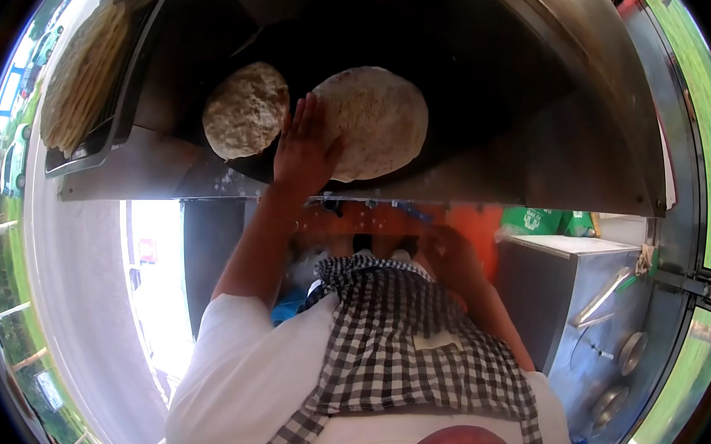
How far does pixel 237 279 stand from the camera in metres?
0.336

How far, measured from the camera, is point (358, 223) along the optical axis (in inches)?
48.05

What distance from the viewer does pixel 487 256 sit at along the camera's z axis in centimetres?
145.6

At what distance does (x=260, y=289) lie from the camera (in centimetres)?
33.7

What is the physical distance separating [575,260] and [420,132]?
0.665m

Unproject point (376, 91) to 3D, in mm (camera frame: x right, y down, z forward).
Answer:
(37, -233, 418)

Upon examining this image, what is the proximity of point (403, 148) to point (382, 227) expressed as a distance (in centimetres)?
78.9

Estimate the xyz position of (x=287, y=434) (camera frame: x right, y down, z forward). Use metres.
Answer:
(-0.048, 0.144, 0.127)

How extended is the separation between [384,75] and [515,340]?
51.8 cm

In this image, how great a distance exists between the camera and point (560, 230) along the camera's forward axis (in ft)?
4.098

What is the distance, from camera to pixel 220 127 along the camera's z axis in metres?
0.451

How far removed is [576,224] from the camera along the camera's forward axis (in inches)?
43.64

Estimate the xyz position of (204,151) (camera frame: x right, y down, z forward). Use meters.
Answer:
(-0.342, -0.161, 0.496)

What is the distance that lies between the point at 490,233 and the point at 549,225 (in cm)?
44.7

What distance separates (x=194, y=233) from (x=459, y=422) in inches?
28.91

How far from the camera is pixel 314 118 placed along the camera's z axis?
393 mm

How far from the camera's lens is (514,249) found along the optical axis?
41.16 inches
